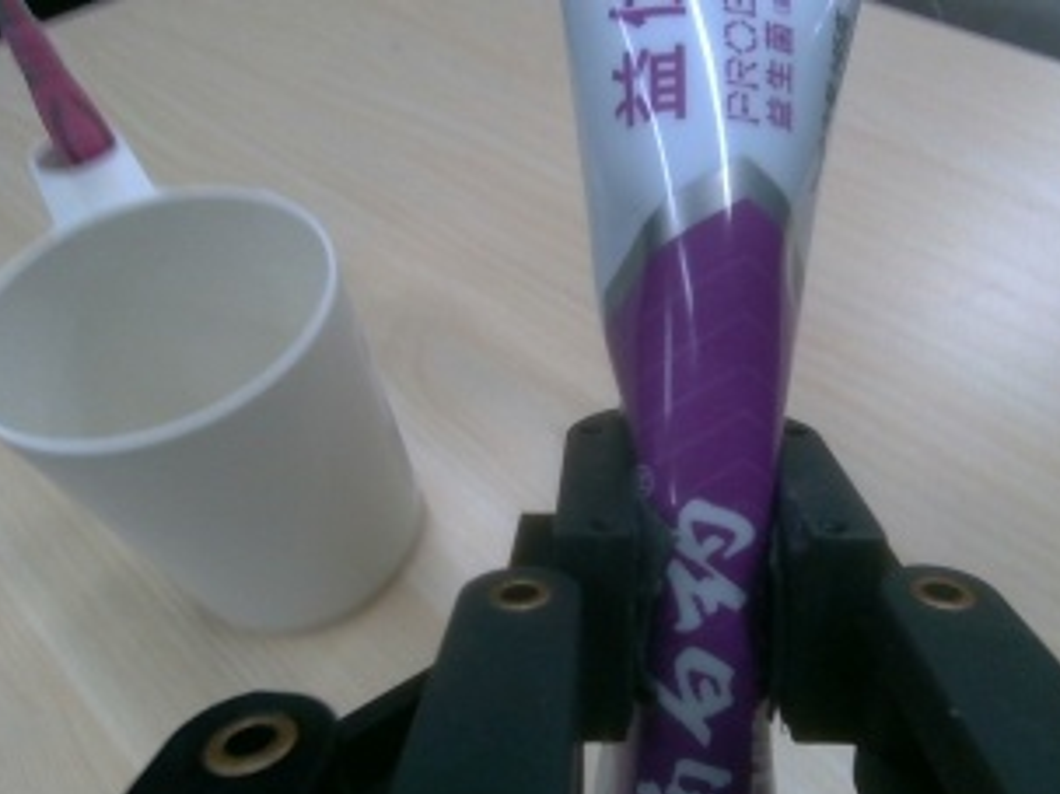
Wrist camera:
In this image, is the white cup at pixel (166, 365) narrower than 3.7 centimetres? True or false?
false

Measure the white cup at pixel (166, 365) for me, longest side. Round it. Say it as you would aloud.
eleven centimetres

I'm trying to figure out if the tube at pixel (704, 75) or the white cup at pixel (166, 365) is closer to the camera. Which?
the tube

